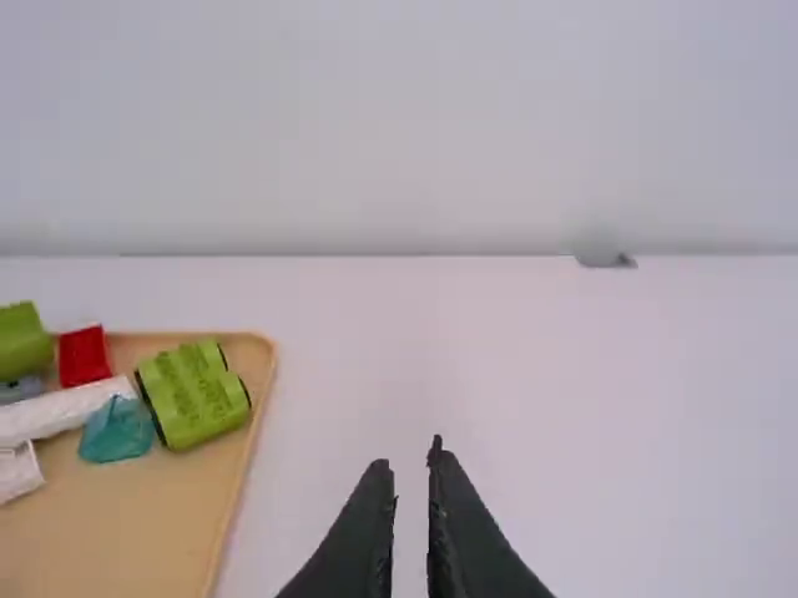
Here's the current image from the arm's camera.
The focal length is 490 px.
[request] What's the horizontal offset of the green block @ (x=26, y=343) from the tool tip in this view in centimeters?
[reply] 28 cm left
[request] What is the forward (approach-axis) distance from the jaw tips to the wooden tray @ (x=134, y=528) in centimeters?
[reply] About 12 cm
[request] How far ahead along the tool axis is the green block @ (x=26, y=343) from the TCP in centimeters?
[reply] About 23 cm
[request] Is the gripper more to the left than the wooden tray is? (Y/N)
[reply] N
[request] In the wrist cam, what up/down offset separates the end effector's pointing axis from the wooden tray in centimeters?
[reply] 17 cm down
